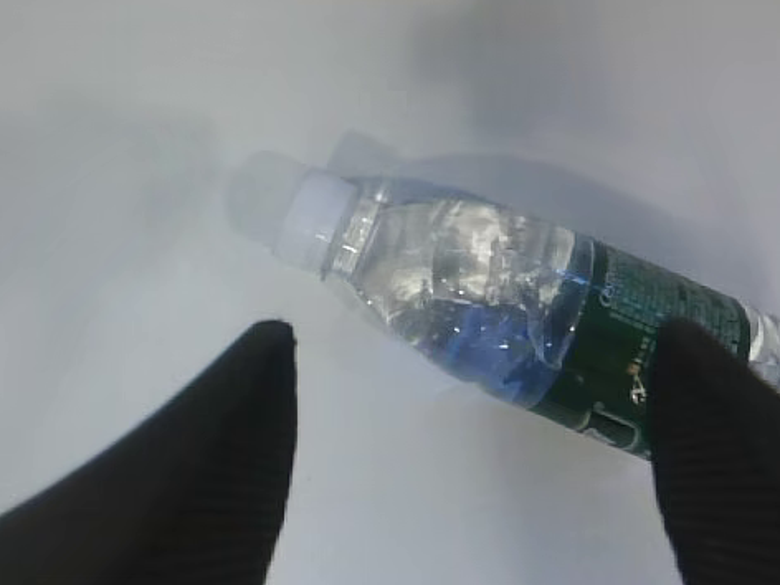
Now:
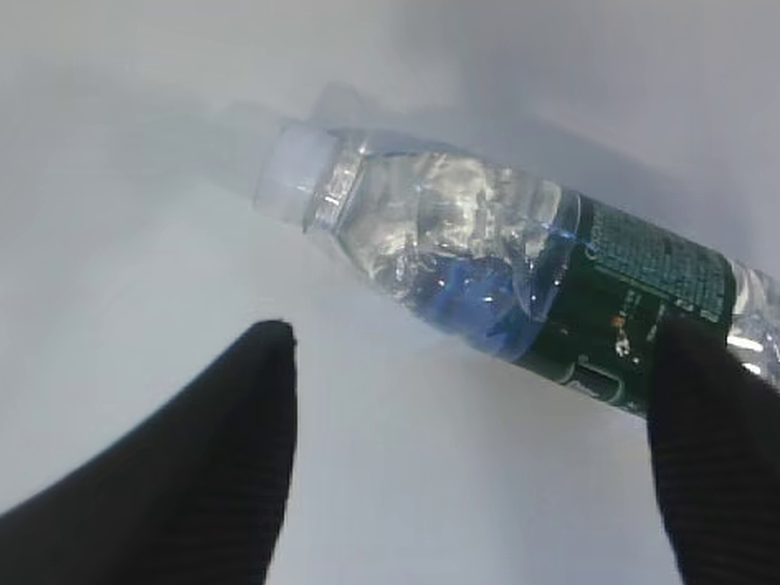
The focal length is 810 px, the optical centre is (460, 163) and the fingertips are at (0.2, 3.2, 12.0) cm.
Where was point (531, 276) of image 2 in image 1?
[546, 323]
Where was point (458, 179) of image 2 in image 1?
[473, 226]
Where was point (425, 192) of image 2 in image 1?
[441, 239]
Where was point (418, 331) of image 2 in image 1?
[435, 377]
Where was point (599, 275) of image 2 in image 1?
[613, 321]
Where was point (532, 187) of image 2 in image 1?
[546, 234]
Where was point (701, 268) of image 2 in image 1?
[715, 314]
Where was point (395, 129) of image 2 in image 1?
[412, 176]
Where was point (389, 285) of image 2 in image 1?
[405, 331]
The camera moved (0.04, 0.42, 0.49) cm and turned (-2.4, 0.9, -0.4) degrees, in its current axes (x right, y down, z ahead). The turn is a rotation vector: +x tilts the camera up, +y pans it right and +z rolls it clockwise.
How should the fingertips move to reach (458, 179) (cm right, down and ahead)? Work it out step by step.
Same point in image 1: (473, 226)
Lens distortion: small
Without the rotation = (473, 226) rotated by (2.4, -0.9, 0.4) degrees = (460, 192)
Disparity in y = 192 - 179 = 13 px
Pixels from centre = 192 - 163 = 29 px
Depth = (focal length · move down - pixels from centre · move ahead) / disparity = (810 · 0.42 - 29 · 0.49) / 13 = (340.2 - 14.21) / 13 = 325.99 / 13 = 25.1 cm
Right of the camera = (x - centre x) · depth / focal length = (458 - 460) · 25.1 / 810 = -0.1 cm
Down from the camera = (y - centre y) · depth / focal length = (179 - 163) · 25.1 / 810 = 0.5 cm
Offset = (right, down, depth) - fingertips = (-0.1, 0.5, 25.1) - (0.2, 3.2, 12.0) = (-0.3, -2.7, 13.1) cm
Would the fingertips close on that exact spot? no
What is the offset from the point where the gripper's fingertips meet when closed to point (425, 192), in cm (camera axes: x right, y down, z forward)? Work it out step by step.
Same point in image 1: (441, 239)
Lens distortion: small, but the parallax is too slight for a reliable depth
Depth by eye ≈ 25.2 cm
Right of the camera = (x - centre x) · depth / focal length = (425 - 460) · 25.2 / 810 = -1.1 cm
Down from the camera = (y - centre y) · depth / focal length = (192 - 163) · 25.2 / 810 = 0.9 cm
Offset = (right, down, depth) - fingertips = (-1.1, 0.9, 25.2) - (0.2, 3.2, 12.0) = (-1.3, -2.3, 13.2) cm
Would the fingertips close on that exact spot? no
